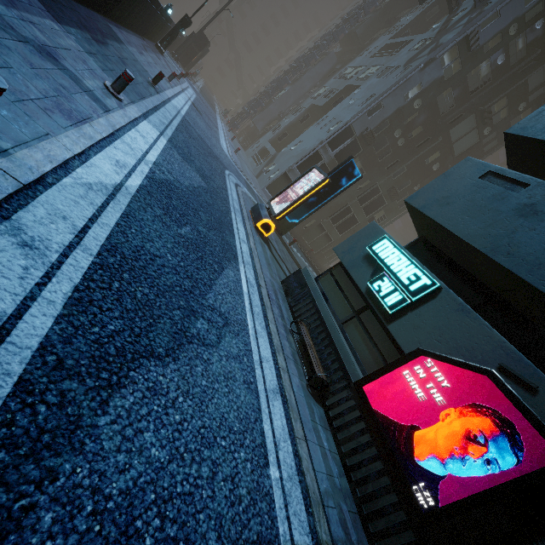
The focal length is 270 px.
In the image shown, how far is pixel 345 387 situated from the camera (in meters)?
5.68

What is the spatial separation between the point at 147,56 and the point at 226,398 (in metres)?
17.2

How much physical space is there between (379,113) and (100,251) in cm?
2394

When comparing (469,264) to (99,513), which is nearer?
(99,513)

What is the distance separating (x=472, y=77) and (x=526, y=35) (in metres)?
4.30

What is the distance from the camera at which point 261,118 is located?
1355 inches

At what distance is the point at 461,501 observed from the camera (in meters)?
3.72

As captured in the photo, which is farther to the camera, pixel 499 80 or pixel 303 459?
pixel 499 80

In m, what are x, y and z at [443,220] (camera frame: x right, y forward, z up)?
(4.28, 6.84, 1.31)

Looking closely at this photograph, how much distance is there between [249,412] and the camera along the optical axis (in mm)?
3570

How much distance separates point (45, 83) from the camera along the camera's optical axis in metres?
4.12

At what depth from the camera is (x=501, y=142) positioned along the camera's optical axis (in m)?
25.9

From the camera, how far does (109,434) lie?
2.00m

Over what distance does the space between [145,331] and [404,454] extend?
4523 millimetres

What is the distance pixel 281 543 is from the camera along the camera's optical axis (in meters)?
2.75

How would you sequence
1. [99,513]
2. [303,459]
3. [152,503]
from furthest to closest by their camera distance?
1. [303,459]
2. [152,503]
3. [99,513]

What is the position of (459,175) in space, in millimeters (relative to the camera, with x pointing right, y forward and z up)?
(5080, 7406, 2627)

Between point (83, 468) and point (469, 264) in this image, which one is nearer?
point (83, 468)

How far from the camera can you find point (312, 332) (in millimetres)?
7035

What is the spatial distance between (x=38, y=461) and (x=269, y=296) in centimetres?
568

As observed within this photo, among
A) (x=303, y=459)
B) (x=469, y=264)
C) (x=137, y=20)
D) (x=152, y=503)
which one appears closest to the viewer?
(x=152, y=503)

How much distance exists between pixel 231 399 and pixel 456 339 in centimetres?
427

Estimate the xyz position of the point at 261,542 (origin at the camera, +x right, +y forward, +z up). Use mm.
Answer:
(-100, 2561, -2541)
